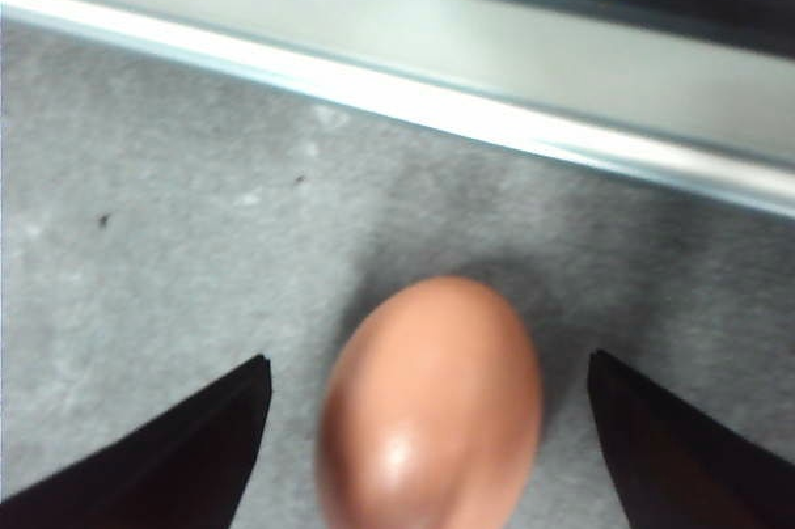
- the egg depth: 10.7 cm
